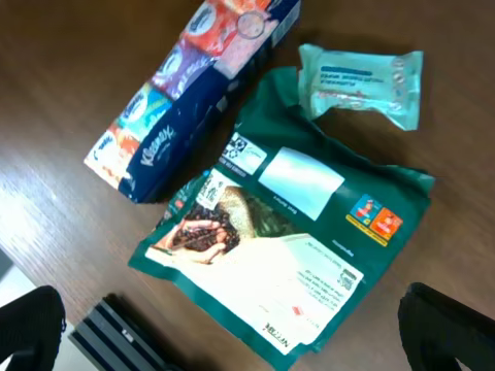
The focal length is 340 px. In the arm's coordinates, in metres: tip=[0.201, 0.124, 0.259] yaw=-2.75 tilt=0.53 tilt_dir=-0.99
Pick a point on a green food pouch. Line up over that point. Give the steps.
Green food pouch: pixel (275, 242)
Going straight down, the gripper lands at: (262, 240)
Error right in the picture: about 0.011 m
Error up in the picture: about -0.001 m
Picture right, in the arm's axes = (cos(yaw), sin(yaw)) = (cos(-2.75), sin(-2.75)) = (-0.924, -0.382)
Picture up, in the arm's axes = (-sin(yaw), cos(yaw)) = (0.382, -0.924)
Move = error right * picture right + error up * picture up = 0.011 * (-0.924, -0.382) + (-0.001) * (0.382, -0.924) = (-0.011, -0.003) m
Target = tip + move = (0.201, 0.124) + (-0.011, -0.003) = (0.190, 0.121) m
Distance to move = sqrt((-0.011)^2 + (-0.003)^2) = 0.011 m
Lined up to begin with (within 0.02 m)? 0.011 < 0.02, so yes
